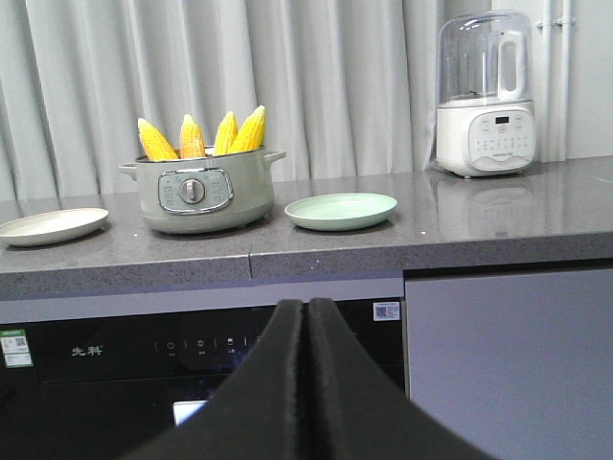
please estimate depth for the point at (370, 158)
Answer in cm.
133.0 cm
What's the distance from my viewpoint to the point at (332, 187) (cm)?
119.2 cm
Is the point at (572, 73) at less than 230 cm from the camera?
yes
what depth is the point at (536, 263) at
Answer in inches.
27.9 in
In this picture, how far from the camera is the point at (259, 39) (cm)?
126.0 cm
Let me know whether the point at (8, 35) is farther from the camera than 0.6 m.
yes
